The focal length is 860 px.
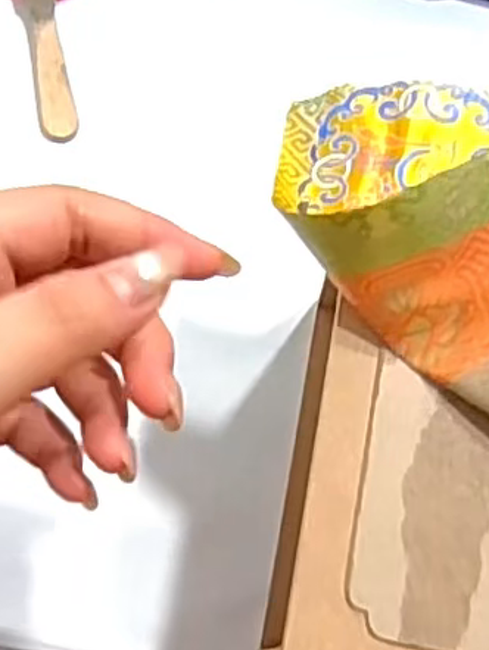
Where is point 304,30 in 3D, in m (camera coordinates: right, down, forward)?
(0.032, -0.163, 0.503)

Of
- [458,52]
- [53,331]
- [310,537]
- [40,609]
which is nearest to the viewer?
[53,331]

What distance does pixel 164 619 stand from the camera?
37.5 cm

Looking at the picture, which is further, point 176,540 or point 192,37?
point 192,37

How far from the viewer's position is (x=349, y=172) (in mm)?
297

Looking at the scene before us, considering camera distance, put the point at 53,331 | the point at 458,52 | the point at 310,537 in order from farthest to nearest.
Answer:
1. the point at 458,52
2. the point at 310,537
3. the point at 53,331

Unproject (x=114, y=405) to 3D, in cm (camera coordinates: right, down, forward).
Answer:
(-3.7, 2.3, 23.8)

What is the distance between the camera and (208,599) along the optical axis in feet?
1.239

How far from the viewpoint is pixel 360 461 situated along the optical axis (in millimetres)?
257

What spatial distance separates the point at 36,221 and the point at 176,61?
29.6cm

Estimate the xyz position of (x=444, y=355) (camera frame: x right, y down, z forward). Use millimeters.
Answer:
(60, 10, 264)

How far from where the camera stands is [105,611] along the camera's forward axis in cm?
37.8

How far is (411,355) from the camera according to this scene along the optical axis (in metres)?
0.267

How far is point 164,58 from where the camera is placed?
49.0cm

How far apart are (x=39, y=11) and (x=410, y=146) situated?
10.65 inches

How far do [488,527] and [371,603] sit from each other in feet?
0.134

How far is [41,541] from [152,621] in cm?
6.3

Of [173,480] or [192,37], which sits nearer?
[173,480]

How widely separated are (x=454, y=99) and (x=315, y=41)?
0.216 m

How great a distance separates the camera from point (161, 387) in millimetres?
226

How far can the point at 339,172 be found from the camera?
0.977ft

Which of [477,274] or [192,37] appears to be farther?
[192,37]

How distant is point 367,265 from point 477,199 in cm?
3.5
